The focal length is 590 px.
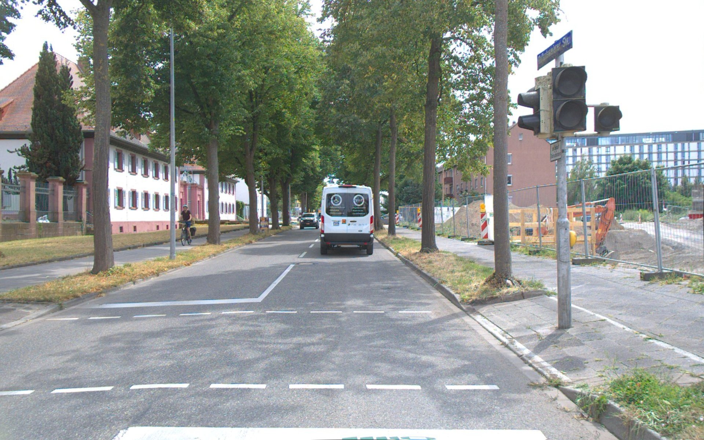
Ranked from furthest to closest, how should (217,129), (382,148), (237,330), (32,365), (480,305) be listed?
1. (382,148)
2. (217,129)
3. (480,305)
4. (237,330)
5. (32,365)

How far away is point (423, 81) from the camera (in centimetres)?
1982

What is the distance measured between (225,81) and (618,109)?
2054 cm

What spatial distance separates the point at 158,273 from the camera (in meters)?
16.0

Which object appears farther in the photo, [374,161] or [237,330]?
[374,161]

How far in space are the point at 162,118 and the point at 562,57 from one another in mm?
22380

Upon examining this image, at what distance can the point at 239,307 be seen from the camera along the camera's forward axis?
32.8ft

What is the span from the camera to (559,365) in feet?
19.9

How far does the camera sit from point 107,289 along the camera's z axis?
12614mm

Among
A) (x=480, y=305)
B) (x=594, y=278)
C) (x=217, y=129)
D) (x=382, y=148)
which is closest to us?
(x=480, y=305)

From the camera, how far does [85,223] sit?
41379 mm

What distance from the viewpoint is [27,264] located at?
17234mm

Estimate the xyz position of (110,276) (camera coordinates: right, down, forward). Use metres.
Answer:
(-5.86, 1.35, 14.06)

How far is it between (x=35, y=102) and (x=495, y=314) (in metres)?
39.3

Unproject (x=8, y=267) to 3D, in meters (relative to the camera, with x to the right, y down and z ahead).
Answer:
(-9.60, 1.33, 16.27)

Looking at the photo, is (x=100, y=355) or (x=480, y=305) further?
(x=480, y=305)

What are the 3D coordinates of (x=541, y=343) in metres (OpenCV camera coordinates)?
(2.15, 1.42, 6.93)

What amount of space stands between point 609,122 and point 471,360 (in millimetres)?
3325

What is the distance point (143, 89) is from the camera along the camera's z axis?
59.3 feet

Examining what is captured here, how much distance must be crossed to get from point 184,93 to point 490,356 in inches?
825

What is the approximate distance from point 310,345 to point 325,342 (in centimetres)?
21

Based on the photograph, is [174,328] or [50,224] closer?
[174,328]

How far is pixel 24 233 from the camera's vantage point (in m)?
33.5
